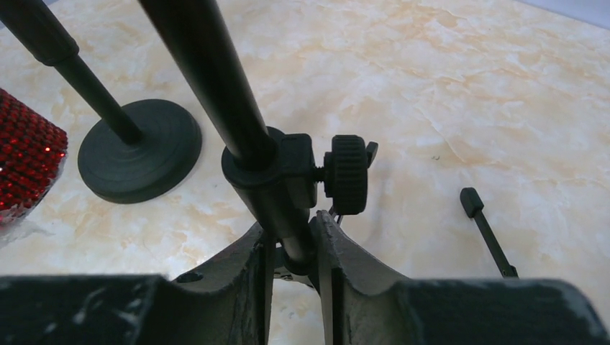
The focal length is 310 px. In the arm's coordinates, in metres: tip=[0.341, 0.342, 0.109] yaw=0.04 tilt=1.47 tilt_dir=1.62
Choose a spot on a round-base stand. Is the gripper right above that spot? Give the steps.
Round-base stand: at (130, 172)
Going straight down, the gripper lands at: (307, 274)
Offset right in the image: about -0.149 m
Offset up in the image: about 0.082 m
Image right, in the arm's axes = (cos(yaw), sin(yaw)) = (cos(0.04), sin(0.04)) = (0.999, 0.040)
Image up, in the arm's axes = (-sin(yaw), cos(yaw)) = (-0.040, 0.999)
Move = offset right * image right + offset up * image up = -0.149 * (0.999, 0.040) + 0.082 * (-0.040, 0.999) = (-0.152, 0.076) m
Target = tip + move = (0.341, 0.342) + (-0.152, 0.076) = (0.189, 0.418) m
Length of the move = sqrt((-0.152)^2 + 0.076^2) = 0.170 m
Lined up (within 0.02 m)? 0.170 >= 0.02, so no
